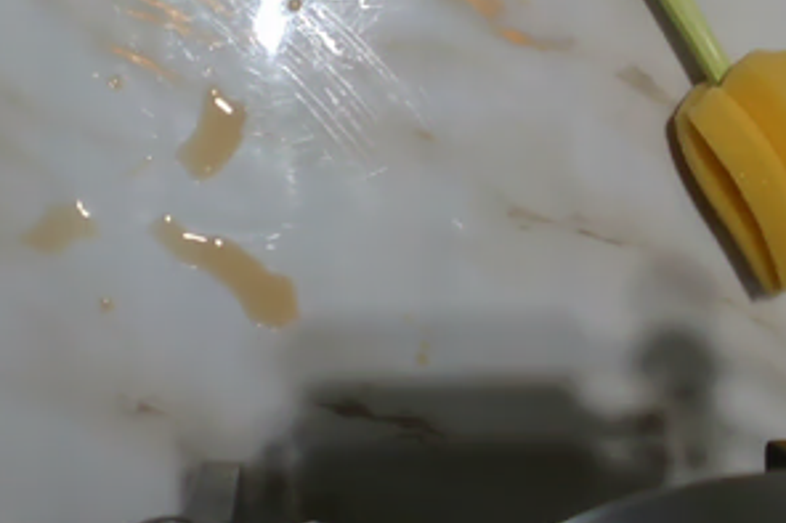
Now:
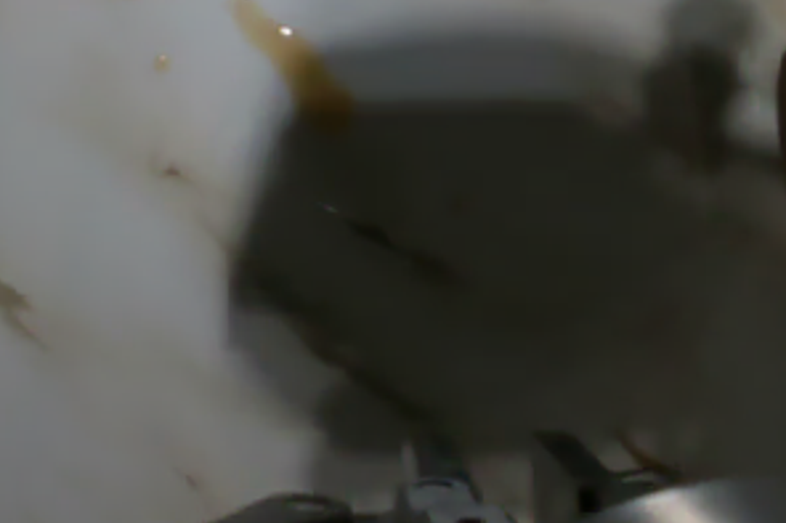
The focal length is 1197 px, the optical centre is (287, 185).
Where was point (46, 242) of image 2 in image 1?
[36, 518]
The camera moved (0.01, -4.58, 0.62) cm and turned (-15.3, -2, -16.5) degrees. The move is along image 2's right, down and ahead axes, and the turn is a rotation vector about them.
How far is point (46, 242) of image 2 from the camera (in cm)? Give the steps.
Match in image 1: (36, 518)
Lens distortion: small
With the camera's turn undone = (36, 518) rotated by (15.3, 2, 16.5) degrees = (49, 118)
Disparity in y = 118 - 242 = -124 px
Pixels from centre = 118 - 185 = -67 px
Depth = (focal length * move down - pixels from centre * move ahead) / disparity = (1197 * (-4.58) - (-67) * 0.62) / (-124) = (-5482.26 - (-41.54)) / (-124) = -5440.72 / (-124) = 43.9 cm
